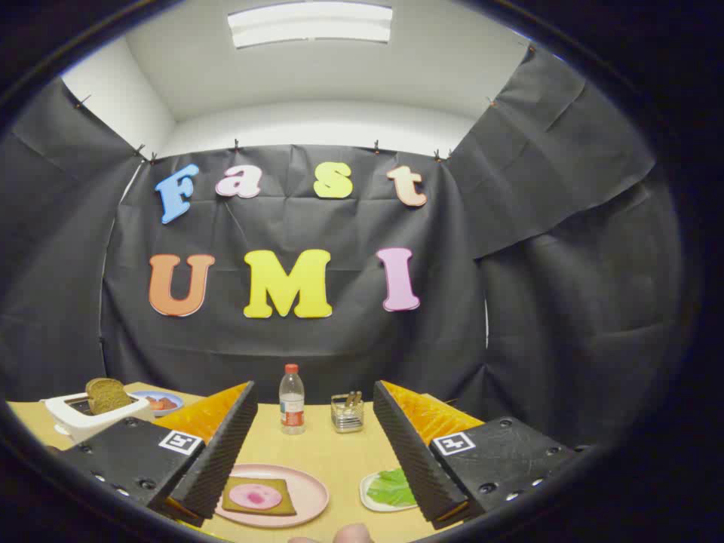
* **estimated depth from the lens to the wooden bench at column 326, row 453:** 375 mm.
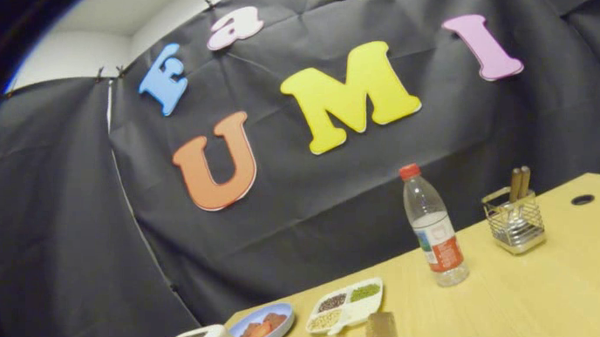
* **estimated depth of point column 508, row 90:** 667 mm.
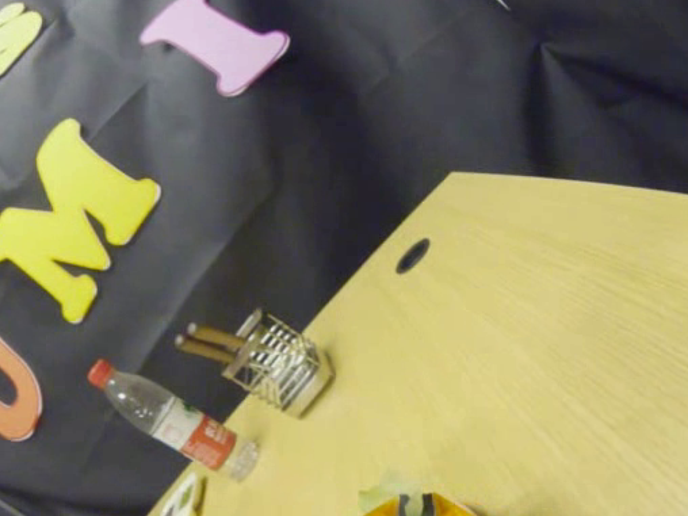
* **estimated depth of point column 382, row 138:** 779 mm.
